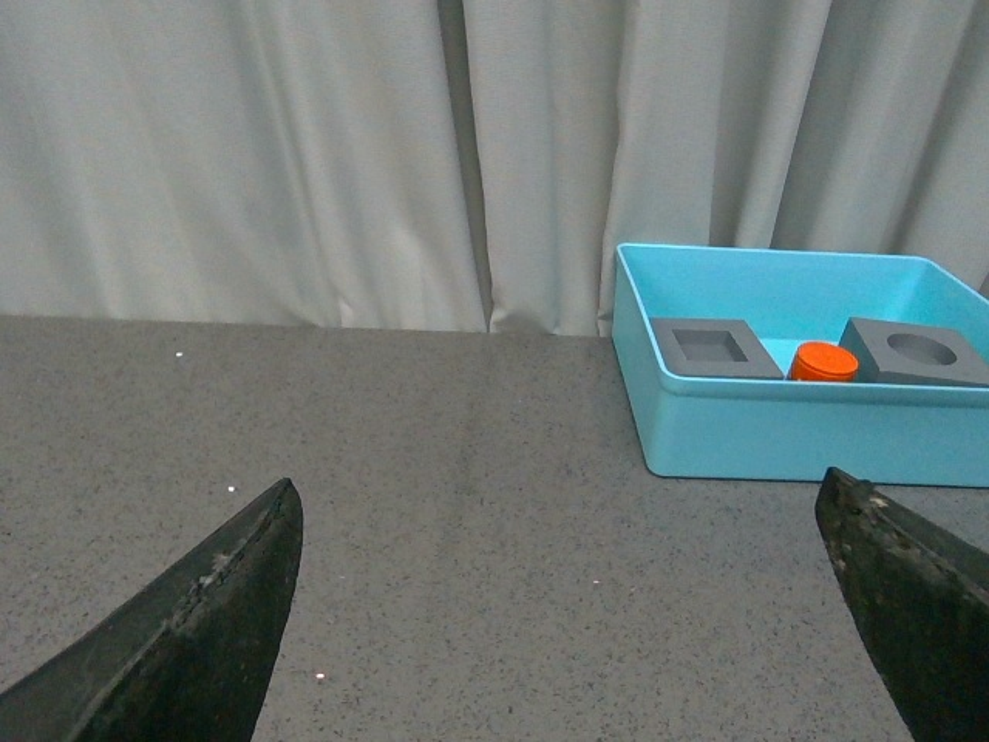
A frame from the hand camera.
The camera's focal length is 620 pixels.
Lining my fingers up with the box at pixel (736, 428) takes a sideways move of 169 millimetres right.
To be level with the box at pixel (736, 428), the gripper must still advance 295 millimetres.
